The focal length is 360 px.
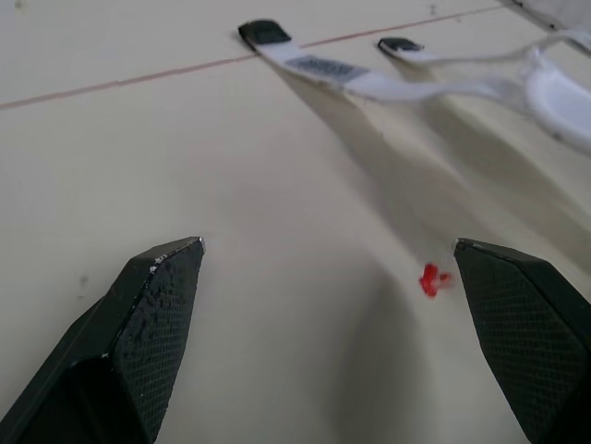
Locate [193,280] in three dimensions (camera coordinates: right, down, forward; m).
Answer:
(-0.026, 0.015, 0.093)

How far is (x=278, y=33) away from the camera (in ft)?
0.65

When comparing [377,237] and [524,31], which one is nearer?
[377,237]

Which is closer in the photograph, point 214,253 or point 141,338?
point 141,338

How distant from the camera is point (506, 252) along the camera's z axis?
7.9 cm

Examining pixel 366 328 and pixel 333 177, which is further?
pixel 333 177

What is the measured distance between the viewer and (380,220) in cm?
13.2

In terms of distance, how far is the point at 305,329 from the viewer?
0.10 meters

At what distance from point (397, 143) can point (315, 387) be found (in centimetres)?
11.5

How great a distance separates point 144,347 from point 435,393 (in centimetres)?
7.4

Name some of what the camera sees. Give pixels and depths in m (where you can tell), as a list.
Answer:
- worktop (186, 139)
- strap (416, 85)
- grey label (320, 67): 0.187 m

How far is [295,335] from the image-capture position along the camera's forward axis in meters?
0.10

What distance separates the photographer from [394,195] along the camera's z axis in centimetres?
14.2

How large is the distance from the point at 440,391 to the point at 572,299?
4.7 cm

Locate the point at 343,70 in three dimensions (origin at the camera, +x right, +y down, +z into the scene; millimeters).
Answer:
(25, -79, 187)

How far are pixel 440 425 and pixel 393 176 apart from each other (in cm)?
9.2

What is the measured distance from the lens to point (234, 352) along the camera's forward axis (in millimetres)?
90

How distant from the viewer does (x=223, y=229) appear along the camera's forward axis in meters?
0.11
